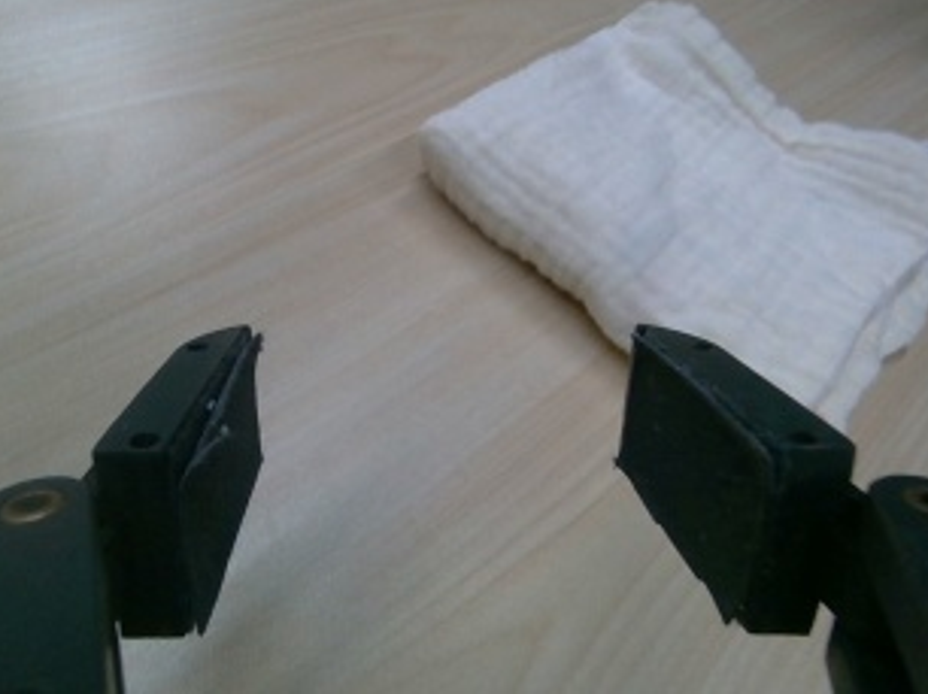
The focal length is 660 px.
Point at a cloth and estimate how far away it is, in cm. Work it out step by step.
Pixel: (738, 225)
Edge pixels: (498, 84), (916, 330)
Span in pixels = √((916 - 498)² + (330 - 84)²) = 485 px
Physical span ≈ 16.6 cm
Depth = focal length · physical span / span in pixels = 660 · 16.6 / 485 = 22.6 cm
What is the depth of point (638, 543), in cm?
15.8
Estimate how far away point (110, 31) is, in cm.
23.4
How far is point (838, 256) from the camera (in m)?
0.222
